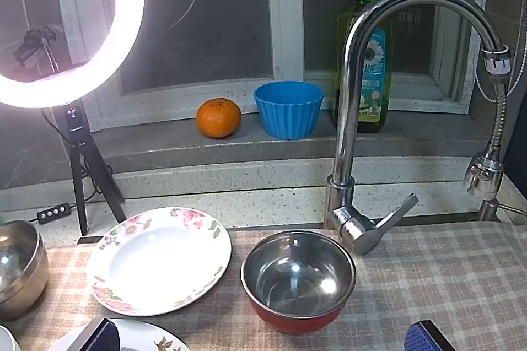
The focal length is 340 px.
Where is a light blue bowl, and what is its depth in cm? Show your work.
Location: (288, 107)
Opposite edges: (258, 110), (318, 110)
Size in pixels = 318 − 258 = 60 px
Physical size ≈ 9.3 cm
Depth = focal length × physical size ÷ size in pixels = 340 × 9.3 ÷ 60 = 52.7 cm
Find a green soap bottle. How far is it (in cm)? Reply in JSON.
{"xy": [380, 49], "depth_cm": 44.5}
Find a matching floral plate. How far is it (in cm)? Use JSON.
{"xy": [162, 258], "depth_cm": 42.6}
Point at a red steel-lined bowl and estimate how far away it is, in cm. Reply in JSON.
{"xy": [297, 276], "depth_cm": 36.9}
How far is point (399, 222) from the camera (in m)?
0.49
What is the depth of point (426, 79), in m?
0.62
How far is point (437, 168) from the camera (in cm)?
56.0
